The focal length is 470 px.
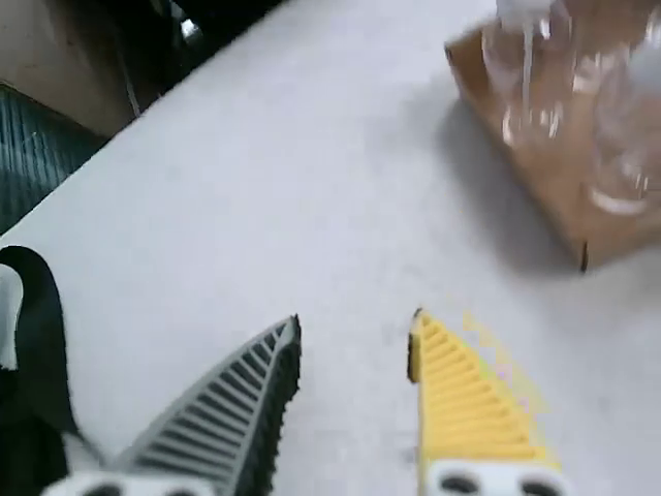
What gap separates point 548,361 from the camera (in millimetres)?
250

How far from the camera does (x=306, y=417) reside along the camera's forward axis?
0.965ft

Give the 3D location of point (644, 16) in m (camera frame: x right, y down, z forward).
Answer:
(0.194, -0.144, 0.285)

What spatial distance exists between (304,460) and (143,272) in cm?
20.7

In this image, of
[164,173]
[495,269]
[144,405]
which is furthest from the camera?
[164,173]

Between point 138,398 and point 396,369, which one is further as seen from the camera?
point 138,398

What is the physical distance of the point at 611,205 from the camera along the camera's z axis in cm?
26.7

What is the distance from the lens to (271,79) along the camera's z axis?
41.7 cm

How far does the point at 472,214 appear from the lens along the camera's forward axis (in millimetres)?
299

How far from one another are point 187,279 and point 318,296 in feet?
0.385

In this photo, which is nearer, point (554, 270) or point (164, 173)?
point (554, 270)

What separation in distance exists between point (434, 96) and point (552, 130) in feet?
0.291

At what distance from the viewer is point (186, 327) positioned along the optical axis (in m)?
0.355

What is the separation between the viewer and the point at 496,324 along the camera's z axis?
267mm

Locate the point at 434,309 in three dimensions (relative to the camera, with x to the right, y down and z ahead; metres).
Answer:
(0.063, 0.037, 0.285)

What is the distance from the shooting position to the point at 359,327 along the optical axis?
300 millimetres

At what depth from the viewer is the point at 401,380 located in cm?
27.7

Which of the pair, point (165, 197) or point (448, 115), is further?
point (165, 197)

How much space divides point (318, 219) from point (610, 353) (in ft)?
0.654

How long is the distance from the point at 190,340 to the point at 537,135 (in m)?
0.280

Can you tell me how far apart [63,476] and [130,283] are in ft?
0.489

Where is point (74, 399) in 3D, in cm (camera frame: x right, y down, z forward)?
(-20.5, 12.0, 37.2)

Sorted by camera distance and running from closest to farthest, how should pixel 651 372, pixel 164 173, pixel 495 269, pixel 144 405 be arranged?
pixel 651 372 → pixel 495 269 → pixel 144 405 → pixel 164 173
